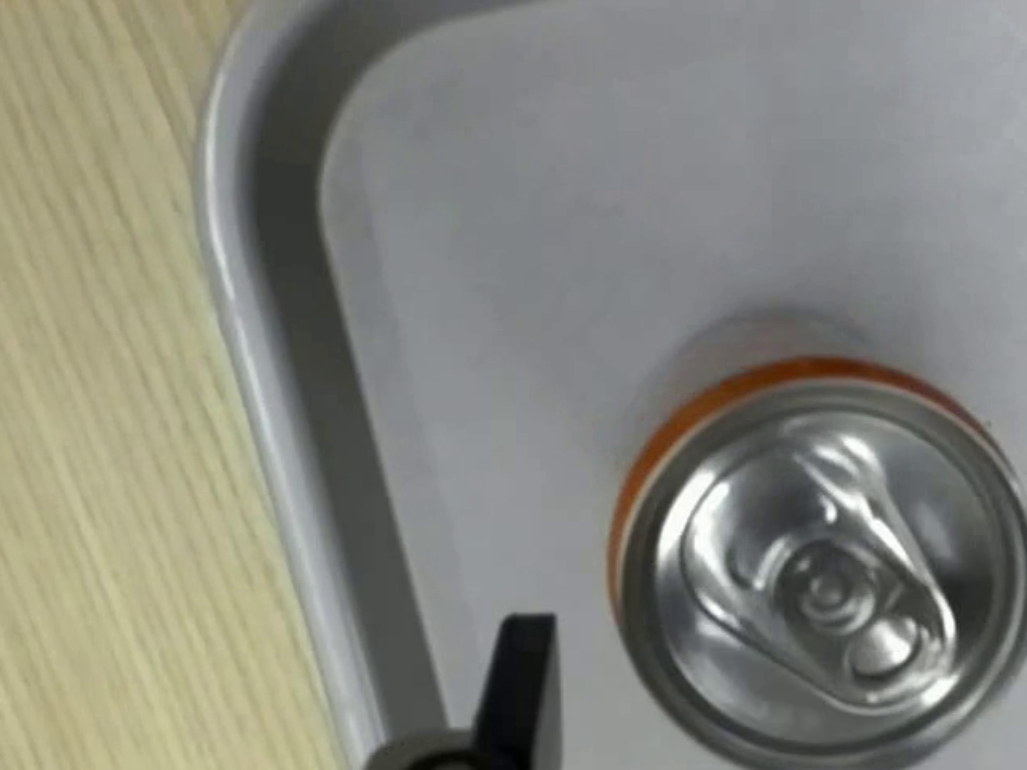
The silver can near column 824, row 548 has a width of 54 mm.
